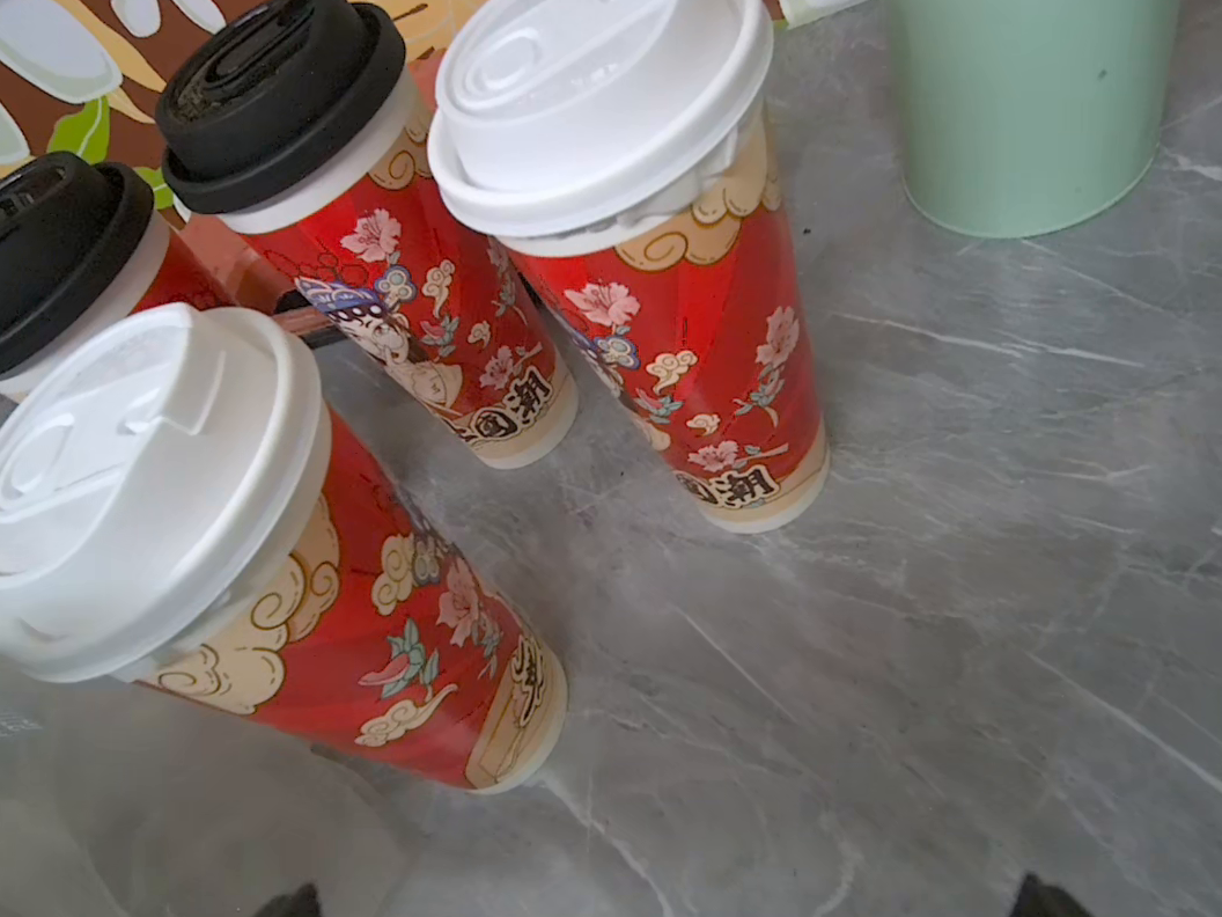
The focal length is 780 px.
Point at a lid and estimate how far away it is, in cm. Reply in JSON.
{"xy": [275, 94], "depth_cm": 22.9}
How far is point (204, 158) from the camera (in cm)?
23.9
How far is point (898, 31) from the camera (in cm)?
29.8
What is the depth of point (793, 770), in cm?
26.0
